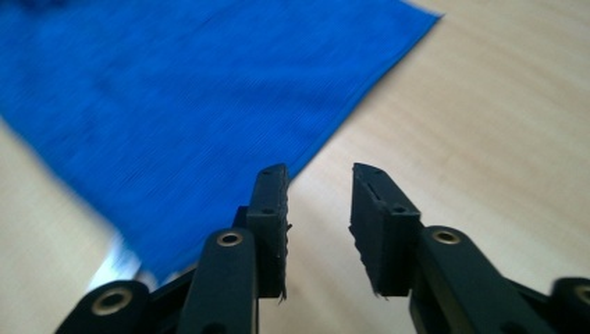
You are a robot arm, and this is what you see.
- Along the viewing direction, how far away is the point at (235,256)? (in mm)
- Approx. 62 mm
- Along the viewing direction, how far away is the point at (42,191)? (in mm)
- Approx. 169 mm
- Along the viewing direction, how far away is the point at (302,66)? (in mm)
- Approx. 223 mm
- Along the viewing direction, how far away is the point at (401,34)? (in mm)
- Approx. 247 mm
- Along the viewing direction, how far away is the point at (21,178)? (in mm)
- Approx. 173 mm
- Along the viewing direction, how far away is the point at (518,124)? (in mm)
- Approx. 202 mm
